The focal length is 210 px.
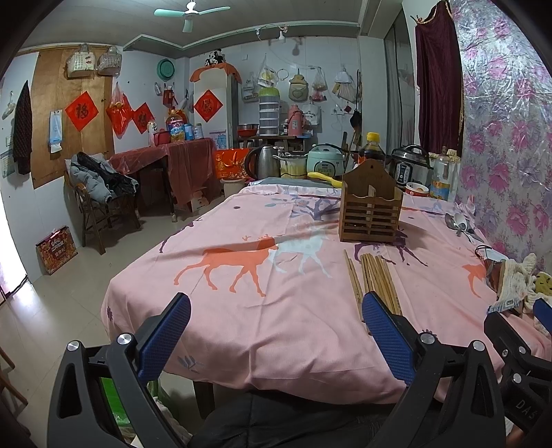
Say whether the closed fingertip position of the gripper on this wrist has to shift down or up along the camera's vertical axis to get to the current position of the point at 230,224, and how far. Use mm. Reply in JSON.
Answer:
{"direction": "up", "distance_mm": 62}

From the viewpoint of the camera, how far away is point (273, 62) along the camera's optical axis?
212.3 centimetres

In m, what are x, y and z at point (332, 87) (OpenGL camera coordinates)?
(0.695, 1.843, -2.114)

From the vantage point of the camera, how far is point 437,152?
2.961 feet

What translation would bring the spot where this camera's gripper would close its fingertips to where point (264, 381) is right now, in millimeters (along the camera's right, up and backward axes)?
(-16, -156, -97)

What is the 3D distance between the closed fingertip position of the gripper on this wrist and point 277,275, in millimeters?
261

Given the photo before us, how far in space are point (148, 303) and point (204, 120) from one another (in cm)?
270.2

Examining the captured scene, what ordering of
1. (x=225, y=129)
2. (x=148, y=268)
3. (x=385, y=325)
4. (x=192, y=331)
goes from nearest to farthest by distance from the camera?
(x=385, y=325) < (x=192, y=331) < (x=148, y=268) < (x=225, y=129)

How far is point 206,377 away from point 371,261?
383mm

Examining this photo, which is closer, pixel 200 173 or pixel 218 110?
pixel 200 173

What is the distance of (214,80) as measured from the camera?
207.2 centimetres

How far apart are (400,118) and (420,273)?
95.01 inches

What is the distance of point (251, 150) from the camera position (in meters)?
1.19

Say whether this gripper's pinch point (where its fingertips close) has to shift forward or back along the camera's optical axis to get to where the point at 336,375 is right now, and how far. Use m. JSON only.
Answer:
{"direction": "forward", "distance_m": 0.077}

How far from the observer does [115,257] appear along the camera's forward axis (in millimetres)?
1349

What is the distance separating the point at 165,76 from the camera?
2122 mm

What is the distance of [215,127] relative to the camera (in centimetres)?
237.3

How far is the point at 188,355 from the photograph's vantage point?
10.39 inches

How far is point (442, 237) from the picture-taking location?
49.5cm

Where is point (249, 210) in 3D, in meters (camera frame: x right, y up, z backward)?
(-0.090, 0.079, -0.689)

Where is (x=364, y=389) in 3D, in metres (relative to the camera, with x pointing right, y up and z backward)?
(0.108, -0.192, -0.194)

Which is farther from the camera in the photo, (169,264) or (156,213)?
(156,213)

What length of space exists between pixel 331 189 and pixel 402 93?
7.141ft

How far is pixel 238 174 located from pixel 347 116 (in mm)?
1545

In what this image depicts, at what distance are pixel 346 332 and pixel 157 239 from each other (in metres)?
1.78

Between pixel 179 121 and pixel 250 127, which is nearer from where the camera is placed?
pixel 179 121

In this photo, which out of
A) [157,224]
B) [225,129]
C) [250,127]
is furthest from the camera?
[225,129]
